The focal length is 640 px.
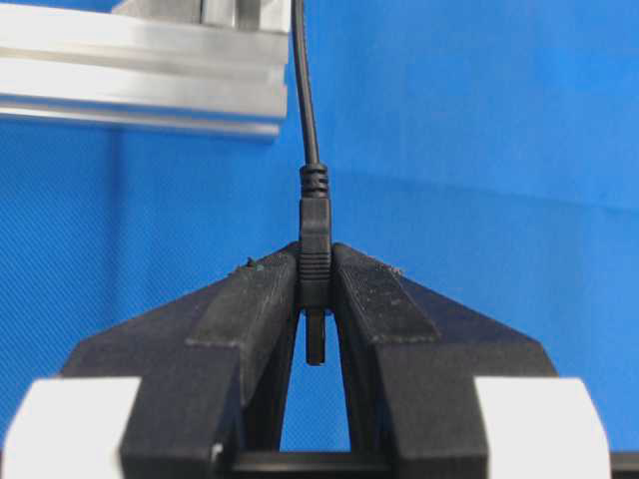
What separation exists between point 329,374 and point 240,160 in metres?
0.081

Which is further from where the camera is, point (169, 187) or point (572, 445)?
point (169, 187)

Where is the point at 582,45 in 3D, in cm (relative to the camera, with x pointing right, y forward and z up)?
(11.2, 25.9, 7.8)

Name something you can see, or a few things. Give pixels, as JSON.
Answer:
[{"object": "long thin black wire", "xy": [303, 99]}]

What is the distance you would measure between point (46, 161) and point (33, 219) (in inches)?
0.79

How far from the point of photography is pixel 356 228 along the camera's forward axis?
228 millimetres

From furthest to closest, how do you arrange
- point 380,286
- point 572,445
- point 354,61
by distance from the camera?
point 354,61 > point 380,286 > point 572,445

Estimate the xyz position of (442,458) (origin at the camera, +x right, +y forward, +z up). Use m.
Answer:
(0.013, 0.061, -0.021)

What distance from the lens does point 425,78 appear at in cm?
24.3

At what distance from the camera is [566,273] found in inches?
9.46

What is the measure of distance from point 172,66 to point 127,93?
16mm

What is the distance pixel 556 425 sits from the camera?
0.063 metres

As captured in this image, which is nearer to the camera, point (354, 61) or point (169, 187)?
point (169, 187)

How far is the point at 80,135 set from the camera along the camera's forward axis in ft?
0.707

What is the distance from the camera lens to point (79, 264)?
20.9 centimetres

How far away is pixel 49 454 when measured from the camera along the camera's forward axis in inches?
2.41

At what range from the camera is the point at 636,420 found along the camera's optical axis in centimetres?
23.6

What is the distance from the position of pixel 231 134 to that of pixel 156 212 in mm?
37
